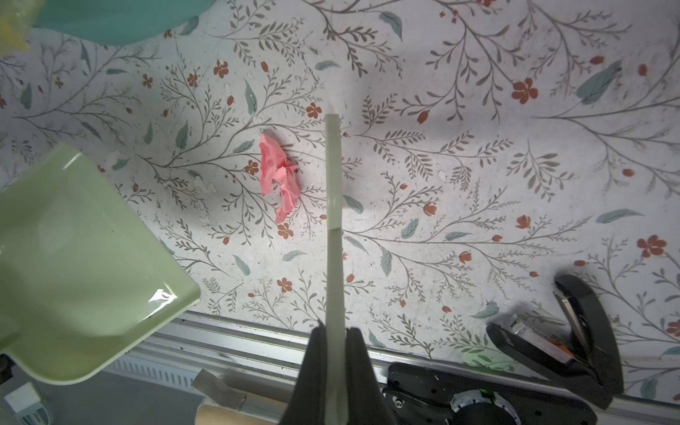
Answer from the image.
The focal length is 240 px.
* **the point at (x=79, y=391) camera range (mm):** 417
* **camera proximity the point at (x=241, y=275) vs the point at (x=360, y=228):** point at (x=360, y=228)
* **camera range to the point at (x=301, y=66) (mm):** 226
* **the point at (x=478, y=411) z-depth (mm):** 235
